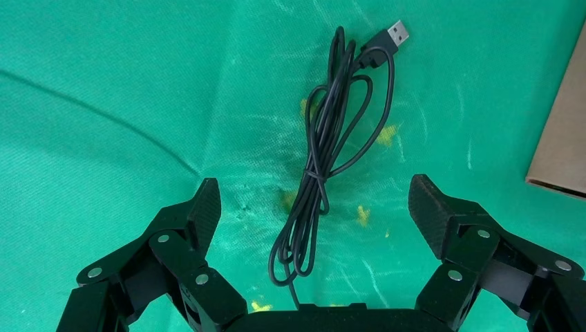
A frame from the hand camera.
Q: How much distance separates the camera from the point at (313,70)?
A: Its depth is about 0.181 meters.
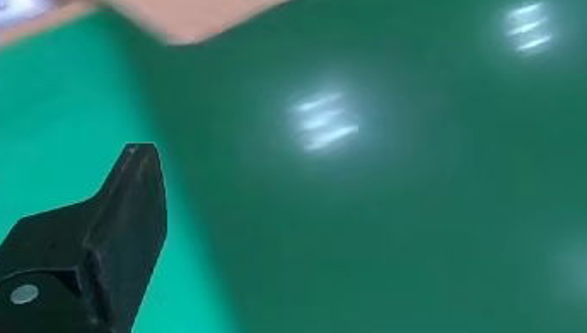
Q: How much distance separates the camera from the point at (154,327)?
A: Its depth is about 0.442 meters.
